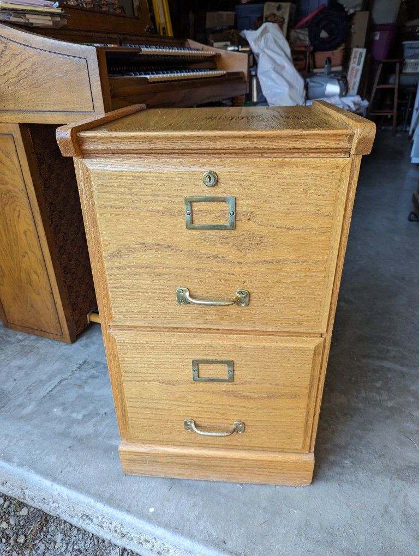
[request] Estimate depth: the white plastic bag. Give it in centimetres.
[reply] Judging by eye, the white plastic bag is 235 centimeters from the camera.
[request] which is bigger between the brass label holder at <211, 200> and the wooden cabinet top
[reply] The bigger of the two, the brass label holder at <211, 200> or the wooden cabinet top, is the wooden cabinet top.
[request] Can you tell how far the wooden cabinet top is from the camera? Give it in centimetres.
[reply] The wooden cabinet top appears at a camera distance of 81 centimeters.
